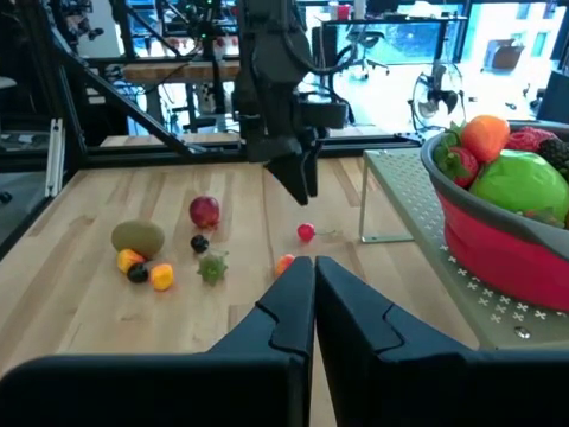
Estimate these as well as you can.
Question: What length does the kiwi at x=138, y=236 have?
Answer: 6.8 cm

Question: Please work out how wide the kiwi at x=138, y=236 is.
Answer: 3.9 cm

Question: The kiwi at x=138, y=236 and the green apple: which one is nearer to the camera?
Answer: the green apple

